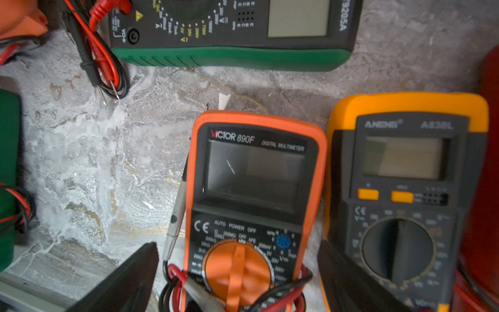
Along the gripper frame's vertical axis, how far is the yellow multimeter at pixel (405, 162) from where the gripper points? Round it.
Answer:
4 cm up.
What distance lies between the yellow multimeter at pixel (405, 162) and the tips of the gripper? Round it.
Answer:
Roughly 10 cm.
